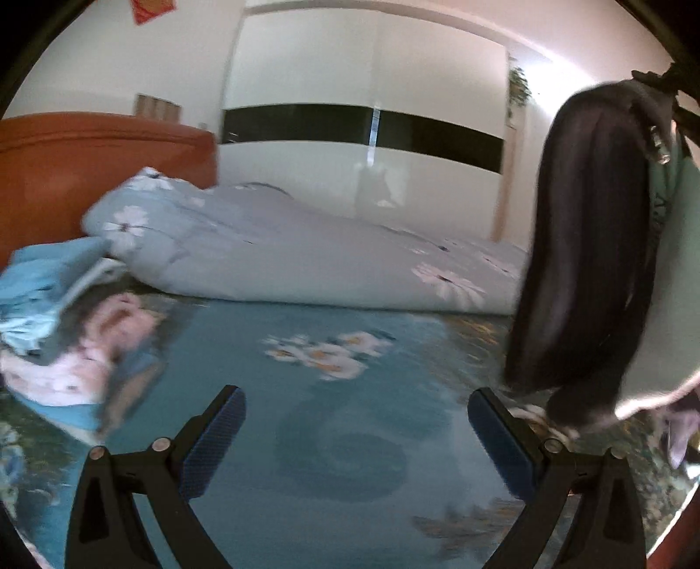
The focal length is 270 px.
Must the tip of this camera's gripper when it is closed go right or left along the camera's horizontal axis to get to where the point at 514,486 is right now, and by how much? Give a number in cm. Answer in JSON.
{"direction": "right", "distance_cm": 5.1}

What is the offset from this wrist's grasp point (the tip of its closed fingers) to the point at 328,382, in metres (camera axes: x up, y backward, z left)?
(-0.081, -0.274, 0.039)

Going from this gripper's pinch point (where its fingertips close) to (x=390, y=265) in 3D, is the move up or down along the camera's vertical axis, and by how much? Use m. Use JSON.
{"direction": "up", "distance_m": 0.155}

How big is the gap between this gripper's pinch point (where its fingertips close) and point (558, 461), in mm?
100

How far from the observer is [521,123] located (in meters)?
2.442

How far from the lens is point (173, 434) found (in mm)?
258

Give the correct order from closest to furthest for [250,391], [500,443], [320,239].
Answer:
1. [500,443]
2. [250,391]
3. [320,239]

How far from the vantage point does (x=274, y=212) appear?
1166 millimetres

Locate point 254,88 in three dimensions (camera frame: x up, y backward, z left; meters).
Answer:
(1.572, -1.350, 0.711)

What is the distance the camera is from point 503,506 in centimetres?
20.7

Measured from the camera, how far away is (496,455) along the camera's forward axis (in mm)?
77

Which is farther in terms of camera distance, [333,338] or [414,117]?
[414,117]

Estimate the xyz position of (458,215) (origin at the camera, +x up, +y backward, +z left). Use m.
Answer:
(0.679, -1.785, -0.769)

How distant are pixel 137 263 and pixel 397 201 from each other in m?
1.618

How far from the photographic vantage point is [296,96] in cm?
140.0

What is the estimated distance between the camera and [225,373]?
389 mm

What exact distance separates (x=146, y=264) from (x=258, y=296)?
0.354 metres

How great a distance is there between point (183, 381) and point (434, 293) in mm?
571

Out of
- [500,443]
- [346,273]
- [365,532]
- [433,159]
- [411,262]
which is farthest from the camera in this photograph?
[433,159]

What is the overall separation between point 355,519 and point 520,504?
19.3 centimetres

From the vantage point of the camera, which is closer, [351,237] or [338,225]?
[351,237]

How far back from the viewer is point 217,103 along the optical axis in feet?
4.385

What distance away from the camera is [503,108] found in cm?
137.9

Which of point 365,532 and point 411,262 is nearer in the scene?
point 365,532

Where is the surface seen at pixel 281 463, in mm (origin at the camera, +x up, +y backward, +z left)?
(-178, -262, 83)

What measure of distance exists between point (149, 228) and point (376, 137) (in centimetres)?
153.3

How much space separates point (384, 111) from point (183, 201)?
1.455 m
